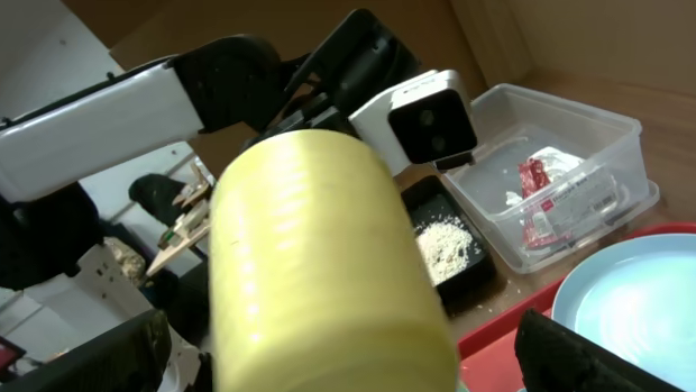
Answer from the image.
Input: i need the depth for the spot at pixel (549, 135)
Answer in a sentence.
Output: The spot at pixel (549, 135) sits 0.606 m from the camera.
Input: Say how far the spot at pixel (129, 254) is from the spot at pixel (26, 308). Answer in a sentence.
Output: The Euclidean distance from the spot at pixel (129, 254) to the spot at pixel (26, 308) measures 1.064 m.
Input: How big is the depth gap between the spot at pixel (129, 254) and the spot at pixel (679, 306)? Answer in a sentence.
Output: With the spot at pixel (679, 306) set to zero depth, the spot at pixel (129, 254) sits at 2.012 m.
